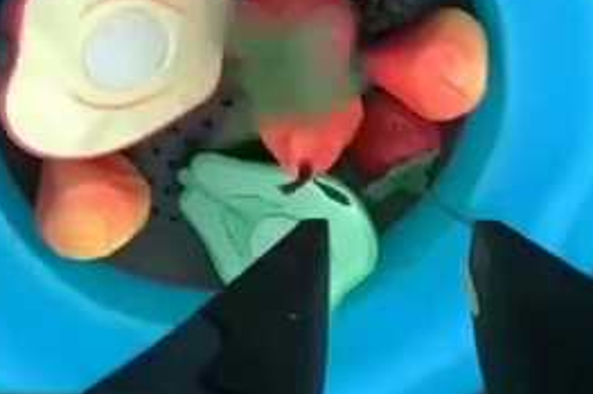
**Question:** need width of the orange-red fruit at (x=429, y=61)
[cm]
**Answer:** 2.9 cm

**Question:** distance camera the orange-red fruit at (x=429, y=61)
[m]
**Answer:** 0.201 m

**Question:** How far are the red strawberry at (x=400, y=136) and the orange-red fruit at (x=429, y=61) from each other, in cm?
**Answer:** 2.6 cm

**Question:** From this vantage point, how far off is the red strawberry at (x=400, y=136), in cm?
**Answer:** 21.6 cm

